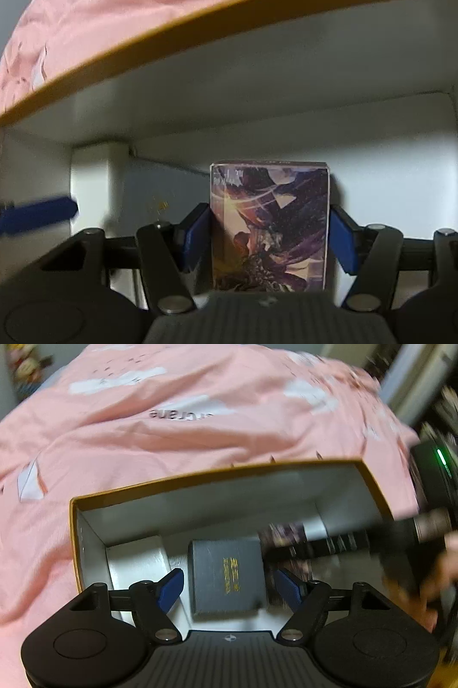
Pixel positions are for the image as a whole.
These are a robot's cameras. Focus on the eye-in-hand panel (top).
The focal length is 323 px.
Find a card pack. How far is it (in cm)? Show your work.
Pixel: (269, 227)
Endpoints: (212, 226), (329, 226)
Apparent size = 329 − 212 = 117 px
Real size ≈ 4.7 cm
Distance = focal length × real size ÷ apparent size = 323 × 4.7 ÷ 117 = 13.0 cm
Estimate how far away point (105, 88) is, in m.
0.13
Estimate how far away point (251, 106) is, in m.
0.17
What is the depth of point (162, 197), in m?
0.19
